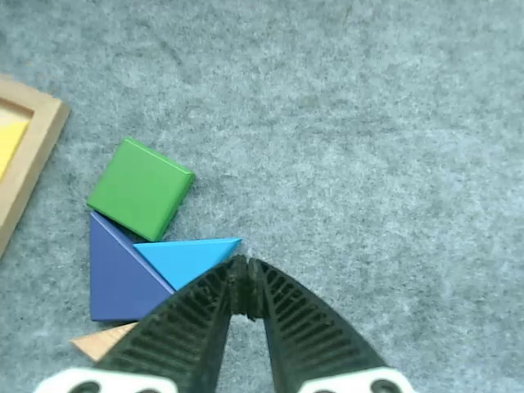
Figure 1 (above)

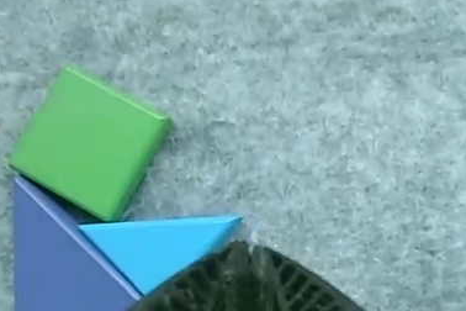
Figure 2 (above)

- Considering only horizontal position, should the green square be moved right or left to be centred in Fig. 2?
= right
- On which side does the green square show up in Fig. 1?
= left
